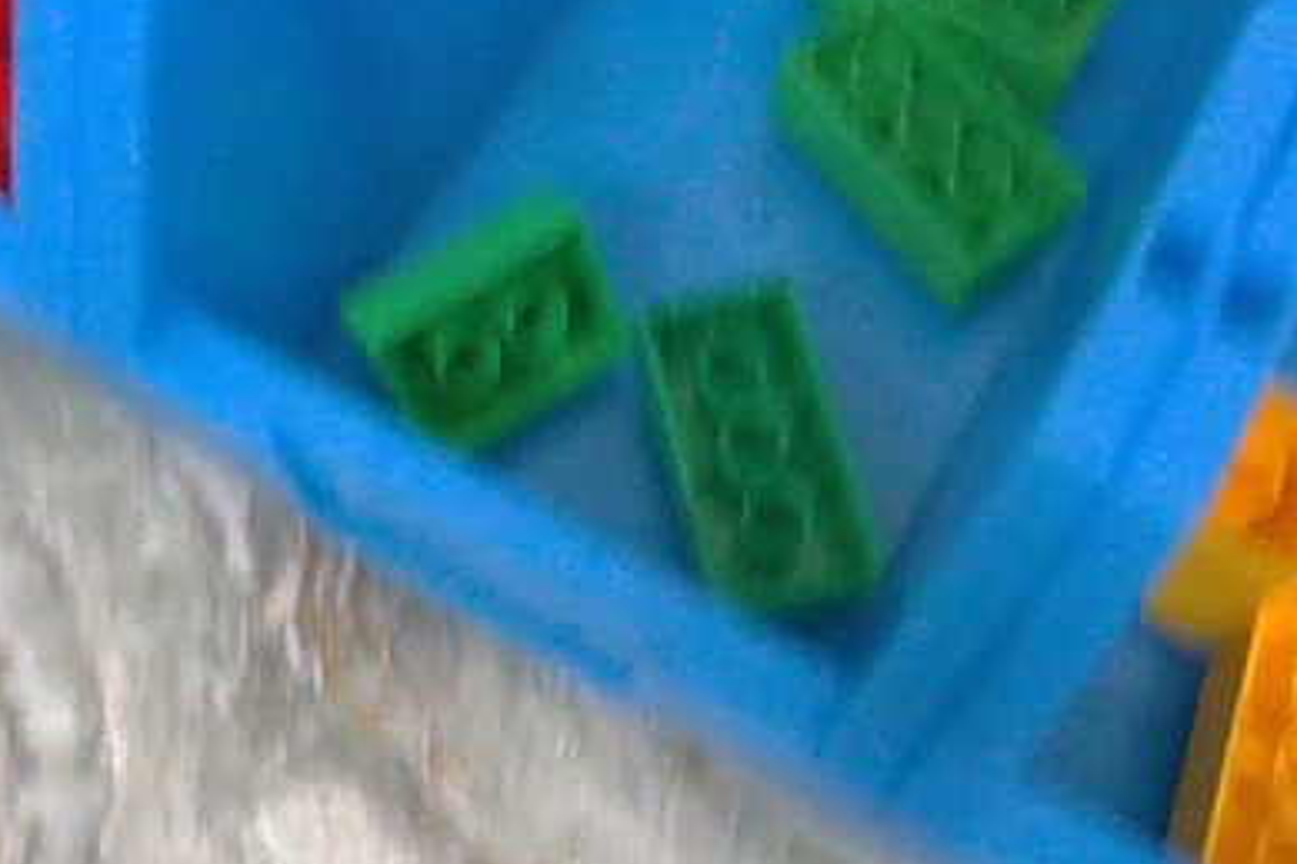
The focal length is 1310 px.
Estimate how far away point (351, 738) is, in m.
0.254
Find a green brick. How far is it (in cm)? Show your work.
Position in the image: (498, 328)
Opposite edges: (388, 385), (605, 274)
Apparent size = sqrt((605 - 388)**2 + (385 - 274)**2) = 244 px
Physical size ~ 4.8 cm
Depth = focal length * physical size / apparent size = 1310 * 4.8 / 244 = 25.8 cm
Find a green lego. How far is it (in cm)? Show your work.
Position in the image: (951, 171)
Opposite edges: (822, 34), (1026, 250)
Apparent size = sqrt((1026 - 822)**2 + (250 - 34)**2) = 297 px
Physical size ~ 6.5 cm
Depth = focal length * physical size / apparent size = 1310 * 6.5 / 297 = 28.7 cm
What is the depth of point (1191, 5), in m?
0.298
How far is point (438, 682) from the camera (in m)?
0.258
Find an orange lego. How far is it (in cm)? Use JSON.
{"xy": [1291, 795], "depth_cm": 22.7}
